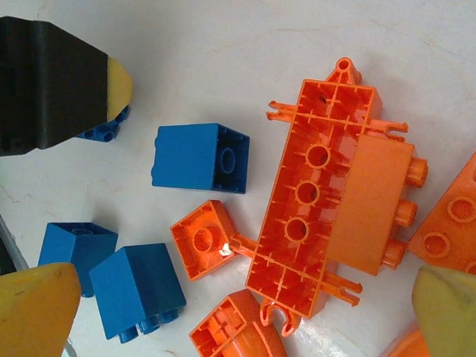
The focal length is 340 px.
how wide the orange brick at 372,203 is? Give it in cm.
2.5 cm
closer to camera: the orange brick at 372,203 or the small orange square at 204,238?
the orange brick
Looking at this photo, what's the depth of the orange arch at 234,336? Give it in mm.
153 mm
